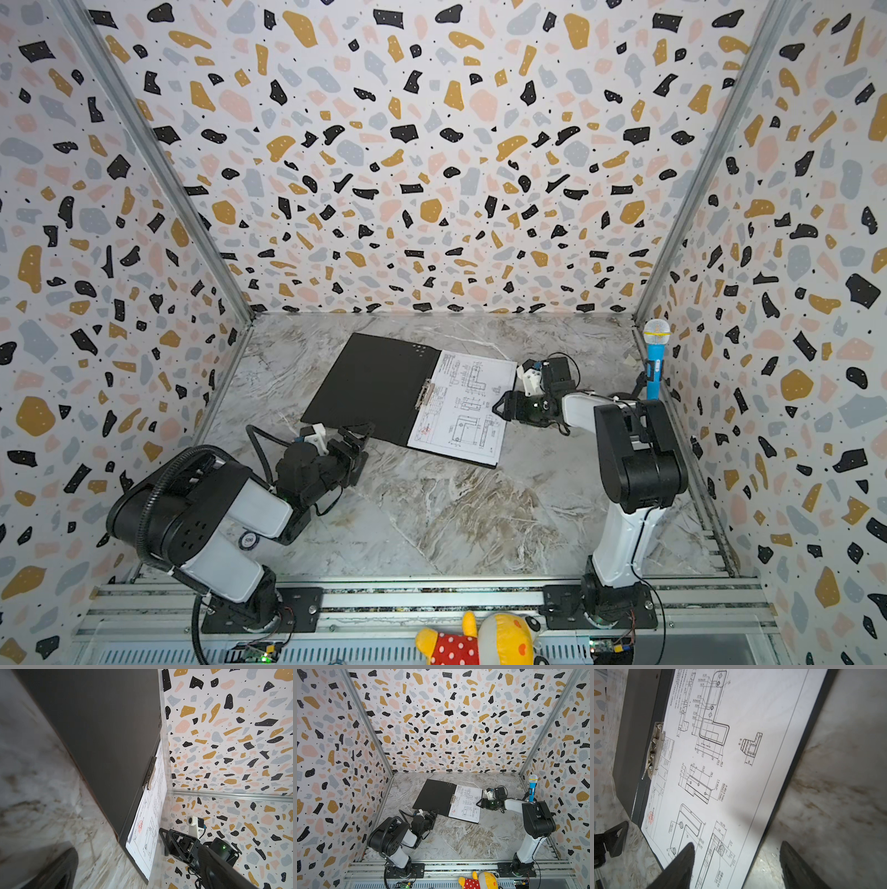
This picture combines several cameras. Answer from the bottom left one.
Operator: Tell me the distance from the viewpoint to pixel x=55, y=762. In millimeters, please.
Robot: That's 70 millimeters.
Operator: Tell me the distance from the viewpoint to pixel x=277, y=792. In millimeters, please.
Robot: That's 774 millimeters.
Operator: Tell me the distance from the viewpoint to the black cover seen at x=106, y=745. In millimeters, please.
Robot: That's 112 millimeters.
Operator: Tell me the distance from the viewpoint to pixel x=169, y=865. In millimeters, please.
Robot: That's 711 millimeters.
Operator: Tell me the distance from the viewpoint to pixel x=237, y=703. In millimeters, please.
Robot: That's 441 millimeters.
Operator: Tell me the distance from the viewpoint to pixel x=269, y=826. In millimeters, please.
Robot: That's 752 millimeters.
